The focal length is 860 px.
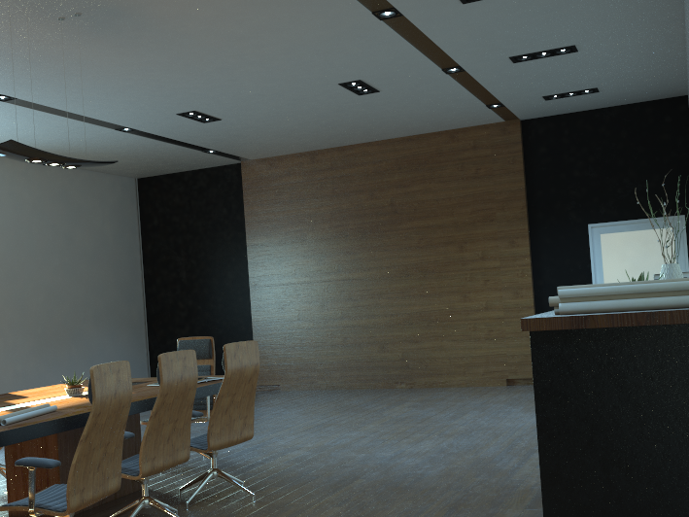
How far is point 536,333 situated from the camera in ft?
12.2

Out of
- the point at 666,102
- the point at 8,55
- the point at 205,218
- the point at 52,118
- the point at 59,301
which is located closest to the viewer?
the point at 8,55

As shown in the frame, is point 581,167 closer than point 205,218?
Yes

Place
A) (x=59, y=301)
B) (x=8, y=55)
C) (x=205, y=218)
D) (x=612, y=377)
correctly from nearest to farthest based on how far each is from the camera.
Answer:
(x=612, y=377) < (x=8, y=55) < (x=59, y=301) < (x=205, y=218)

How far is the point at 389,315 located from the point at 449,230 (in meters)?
1.54

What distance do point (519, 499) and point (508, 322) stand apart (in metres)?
6.80

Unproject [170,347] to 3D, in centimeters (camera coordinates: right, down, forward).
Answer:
(-295, 151, 1442)

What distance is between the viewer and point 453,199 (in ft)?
41.3

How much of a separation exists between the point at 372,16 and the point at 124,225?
818cm

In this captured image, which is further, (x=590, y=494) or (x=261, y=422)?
(x=261, y=422)

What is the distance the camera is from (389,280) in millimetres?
12909

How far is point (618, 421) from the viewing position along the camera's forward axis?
3578mm

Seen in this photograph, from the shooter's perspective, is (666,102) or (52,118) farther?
(666,102)

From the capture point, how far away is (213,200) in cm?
1416

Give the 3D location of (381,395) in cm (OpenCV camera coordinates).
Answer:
(52, 192, 1210)

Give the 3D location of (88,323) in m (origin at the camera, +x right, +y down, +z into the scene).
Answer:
(-3.99, 1.01, 13.21)

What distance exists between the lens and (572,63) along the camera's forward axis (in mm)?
9444

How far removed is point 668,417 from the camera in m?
3.51

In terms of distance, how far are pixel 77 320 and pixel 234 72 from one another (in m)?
5.96

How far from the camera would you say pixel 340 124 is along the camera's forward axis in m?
11.6

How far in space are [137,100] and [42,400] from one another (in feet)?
14.3

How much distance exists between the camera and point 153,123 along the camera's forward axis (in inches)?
418

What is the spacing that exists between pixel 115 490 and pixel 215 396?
9.79 ft
